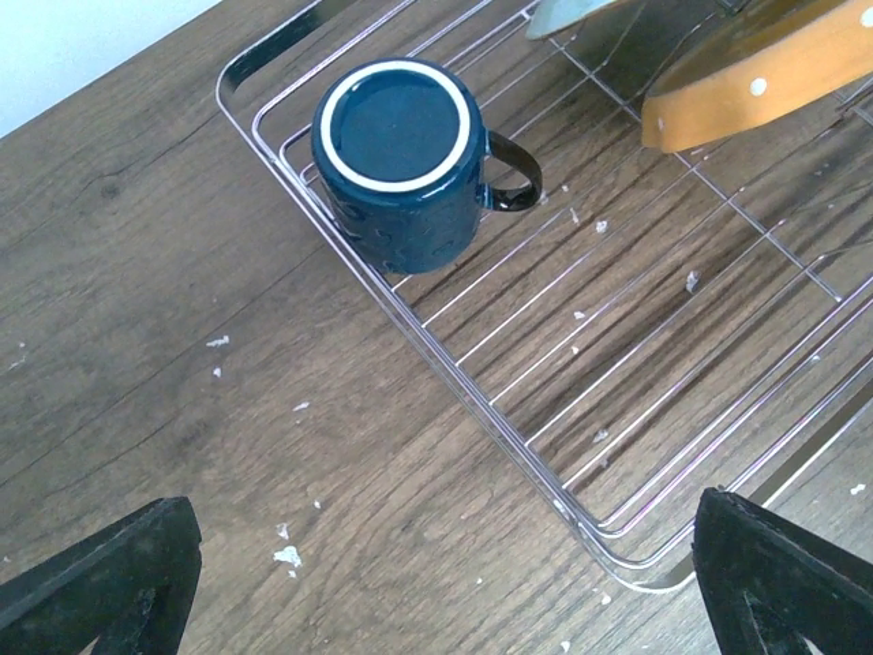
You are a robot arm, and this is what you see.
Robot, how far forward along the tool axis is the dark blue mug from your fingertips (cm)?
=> 19.1
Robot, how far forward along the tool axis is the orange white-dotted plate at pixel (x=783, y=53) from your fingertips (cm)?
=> 16.7
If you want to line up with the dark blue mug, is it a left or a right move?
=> left
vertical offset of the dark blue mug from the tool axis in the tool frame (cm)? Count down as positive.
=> -4.8
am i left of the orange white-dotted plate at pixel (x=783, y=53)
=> yep
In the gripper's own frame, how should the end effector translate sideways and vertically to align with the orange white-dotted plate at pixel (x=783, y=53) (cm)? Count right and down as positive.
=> (13.6, -8.4)
